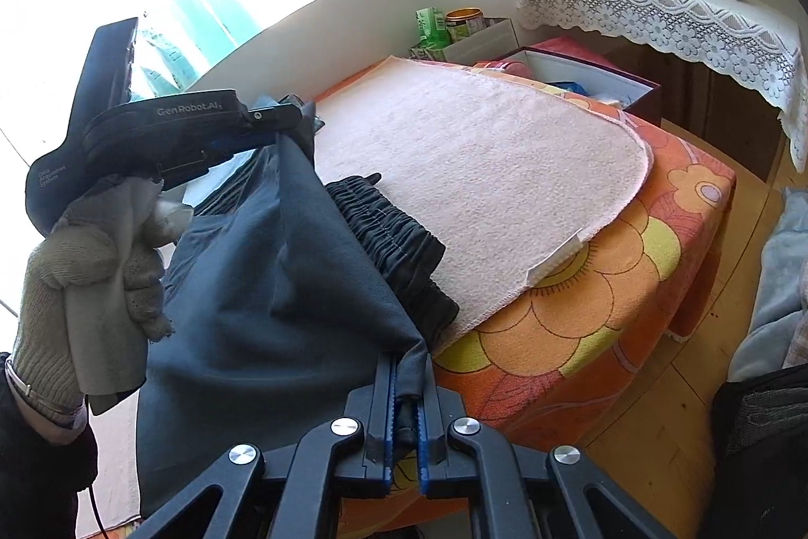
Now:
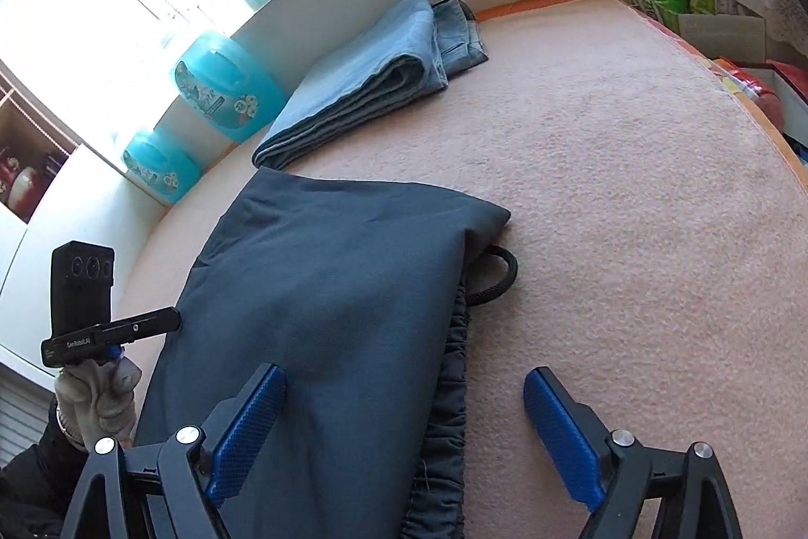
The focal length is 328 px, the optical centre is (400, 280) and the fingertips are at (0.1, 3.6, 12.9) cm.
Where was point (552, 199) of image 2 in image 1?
[386, 156]
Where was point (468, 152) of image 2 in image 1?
[333, 162]
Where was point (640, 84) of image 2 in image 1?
[420, 95]
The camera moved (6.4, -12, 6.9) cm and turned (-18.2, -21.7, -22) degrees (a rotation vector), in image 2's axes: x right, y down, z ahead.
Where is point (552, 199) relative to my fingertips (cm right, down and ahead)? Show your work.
In image 1: (386, 156)
Lens distortion: significant, but it mostly cancels in the depth
With the camera's turn undone = (386, 156) rotated by (18.2, 21.7, 22) degrees = (613, 29)
Disparity in y = 29 − 199 = -170 px
Pixels from centre = 29 − 280 = -251 px
Depth = (focal length × move down − pixels from centre × move ahead) ÷ disparity = (328 × (-12) − (-251) × 6.9) ÷ (-170) = (-3936 − (-1731.9)) ÷ (-170) = -2204.1 ÷ (-170) = 13.0 cm
Right of the camera ≈ 6.7 cm
Down from the camera ≈ -3.6 cm
Offset = (right, down, depth) − fingertips = (6.7, -3.6, 13.0) − (0.1, 3.6, 12.9) = (6.6, -7.2, 0.1) cm
Between the fingers? no
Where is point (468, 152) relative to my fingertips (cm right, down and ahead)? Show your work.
In image 1: (333, 162)
Lens distortion: small
With the camera's turn undone = (333, 162) rotated by (18.2, 21.7, 22) degrees = (540, 25)
Disparity in y = 25 − 152 = -127 px
Pixels from centre = 25 − 280 = -255 px
Depth = (focal length × move down − pixels from centre × move ahead) ÷ disparity = (328 × (-12) − (-255) × 6.9) ÷ (-127) = (-3936 − (-1759.5)) ÷ (-127) = -2176.5 ÷ (-127) = 17.1 cm
Right of the camera ≈ 3.8 cm
Down from the camera ≈ -7.2 cm
Offset = (right, down, depth) − fingertips = (3.8, -7.2, 17.1) − (0.1, 3.6, 12.9) = (3.7, -10.8, 4.2) cm
Between the fingers? no
